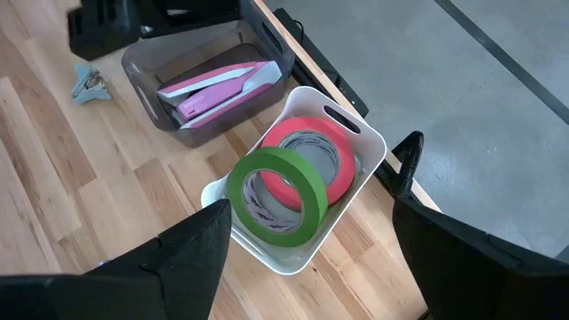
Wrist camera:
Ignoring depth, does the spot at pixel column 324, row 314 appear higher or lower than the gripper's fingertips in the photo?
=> Lower.
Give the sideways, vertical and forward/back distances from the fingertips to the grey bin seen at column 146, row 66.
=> Left 21.8 cm, up 3.8 cm, forward 33.7 cm.
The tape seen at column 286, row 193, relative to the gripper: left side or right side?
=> Left.
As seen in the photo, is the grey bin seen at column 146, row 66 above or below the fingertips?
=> Above.
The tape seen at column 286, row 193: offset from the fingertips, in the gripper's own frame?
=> Left 1.5 cm, down 10.2 cm, forward 21.5 cm.
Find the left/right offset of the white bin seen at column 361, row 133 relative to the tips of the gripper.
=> Right 7.8 cm.
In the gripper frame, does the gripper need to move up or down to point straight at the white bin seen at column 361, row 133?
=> Down.
